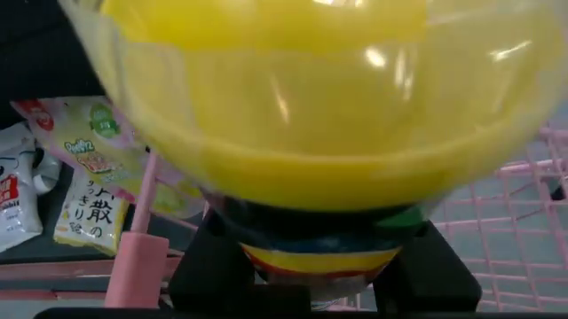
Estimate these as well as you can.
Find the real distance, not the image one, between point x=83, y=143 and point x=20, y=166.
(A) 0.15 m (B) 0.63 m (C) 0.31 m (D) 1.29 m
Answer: C
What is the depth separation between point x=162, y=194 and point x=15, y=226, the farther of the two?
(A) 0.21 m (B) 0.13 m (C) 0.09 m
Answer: B
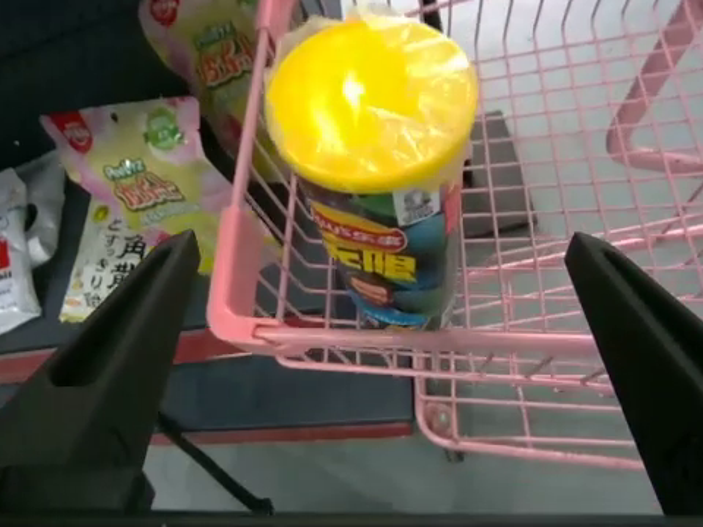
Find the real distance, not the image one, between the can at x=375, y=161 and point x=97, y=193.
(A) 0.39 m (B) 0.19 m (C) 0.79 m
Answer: A
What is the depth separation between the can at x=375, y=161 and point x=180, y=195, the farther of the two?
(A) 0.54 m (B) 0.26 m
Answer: B
